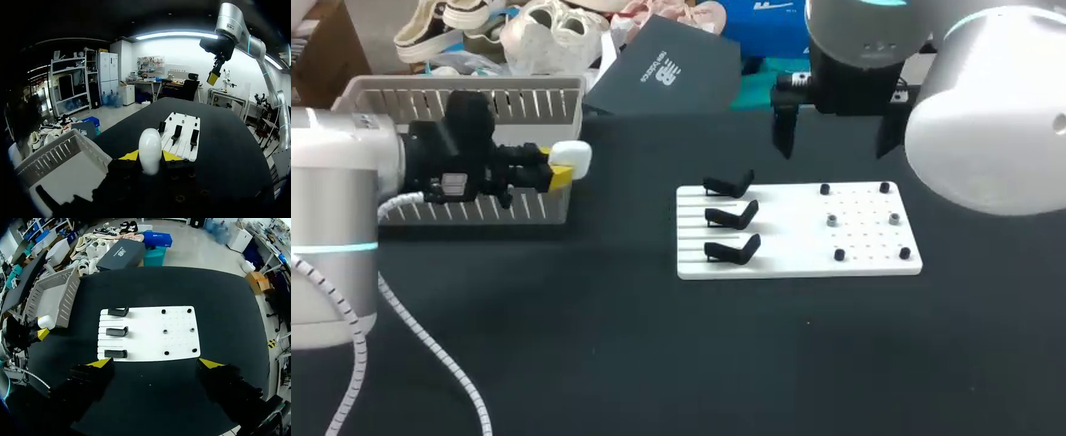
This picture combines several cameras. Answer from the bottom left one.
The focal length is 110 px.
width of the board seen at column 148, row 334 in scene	16.0 cm.
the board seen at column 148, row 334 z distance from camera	31.1 cm.
